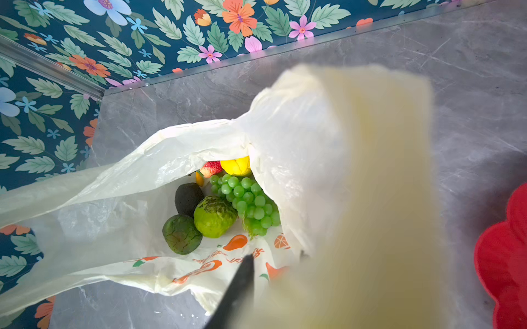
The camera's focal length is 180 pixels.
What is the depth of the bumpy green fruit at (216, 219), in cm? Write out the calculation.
Real span ~ 6.6 cm
Edges: (200, 202), (227, 230)
Apparent span = sqrt((227 - 200)**2 + (230 - 202)**2) = 39 px
Depth = focal length * real span / apparent span = 180 * 6.6 / 39 = 30.5 cm
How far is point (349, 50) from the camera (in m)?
0.379
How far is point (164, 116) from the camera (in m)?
0.511
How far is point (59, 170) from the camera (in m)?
0.565
